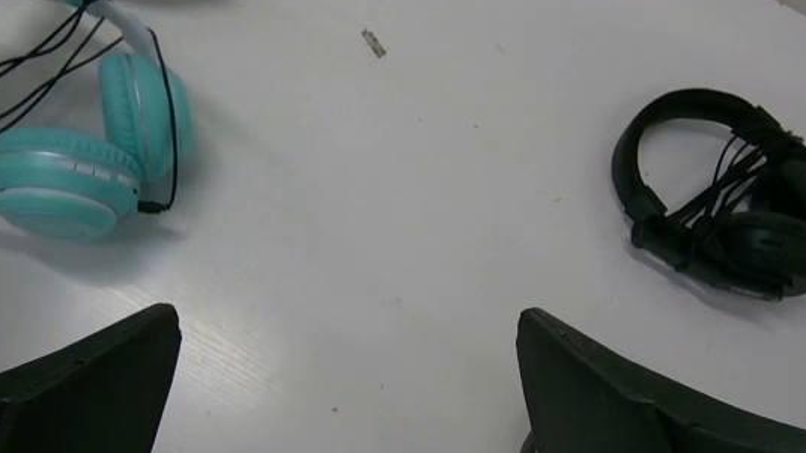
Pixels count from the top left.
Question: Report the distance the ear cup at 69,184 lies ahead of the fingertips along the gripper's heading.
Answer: 16.6 centimeters more.

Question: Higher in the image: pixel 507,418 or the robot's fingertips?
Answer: In the image, the robot's fingertips appear higher than pixel 507,418.

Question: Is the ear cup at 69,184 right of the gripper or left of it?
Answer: That's left.

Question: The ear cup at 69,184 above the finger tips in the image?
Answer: Yes.

